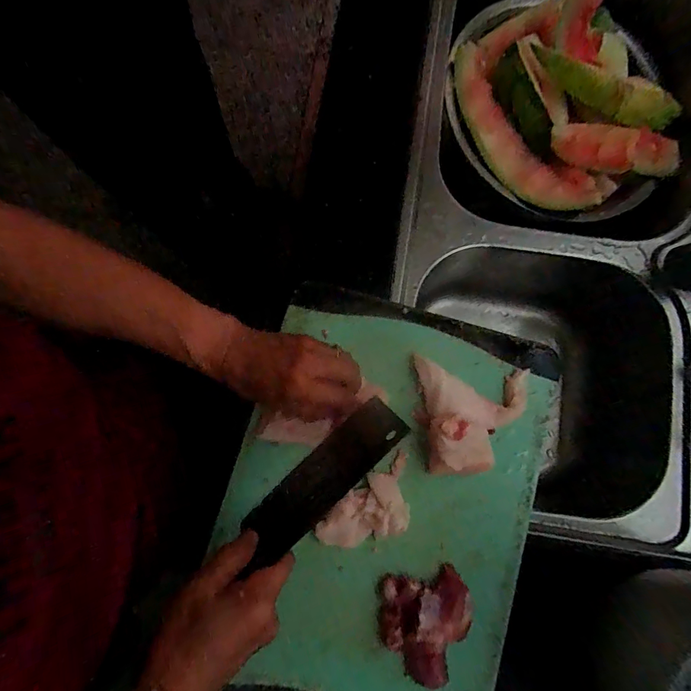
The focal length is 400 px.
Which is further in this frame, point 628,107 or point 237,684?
point 628,107

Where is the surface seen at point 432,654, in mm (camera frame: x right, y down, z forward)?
(79, 281, 361)

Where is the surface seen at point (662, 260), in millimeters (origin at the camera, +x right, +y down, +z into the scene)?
(381, -102, 478)

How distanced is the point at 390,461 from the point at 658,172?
58.6cm

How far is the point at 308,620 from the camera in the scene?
38.5 cm

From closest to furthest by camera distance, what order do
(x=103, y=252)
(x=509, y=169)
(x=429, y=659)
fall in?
(x=103, y=252) → (x=429, y=659) → (x=509, y=169)

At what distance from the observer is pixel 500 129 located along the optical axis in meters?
0.562

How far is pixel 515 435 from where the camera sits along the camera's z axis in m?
0.412

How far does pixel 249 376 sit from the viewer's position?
13.51 inches

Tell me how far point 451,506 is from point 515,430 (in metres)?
0.103

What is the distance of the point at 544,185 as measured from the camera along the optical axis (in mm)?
547

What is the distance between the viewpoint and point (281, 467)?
1.339ft

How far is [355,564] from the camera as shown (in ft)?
1.311

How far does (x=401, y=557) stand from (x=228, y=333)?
0.278 m

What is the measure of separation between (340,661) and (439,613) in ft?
0.349

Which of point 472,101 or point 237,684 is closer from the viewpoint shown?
point 237,684

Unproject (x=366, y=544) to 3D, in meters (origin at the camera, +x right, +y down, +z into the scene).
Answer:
(0.021, 0.201, 0.401)

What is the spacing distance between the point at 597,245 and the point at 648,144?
217 mm

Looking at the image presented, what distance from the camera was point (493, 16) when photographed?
595 mm

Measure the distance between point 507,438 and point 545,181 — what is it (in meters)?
0.367

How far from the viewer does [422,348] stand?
0.427 metres

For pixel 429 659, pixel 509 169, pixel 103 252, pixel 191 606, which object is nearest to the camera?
pixel 191 606

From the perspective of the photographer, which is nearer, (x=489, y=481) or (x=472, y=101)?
(x=489, y=481)
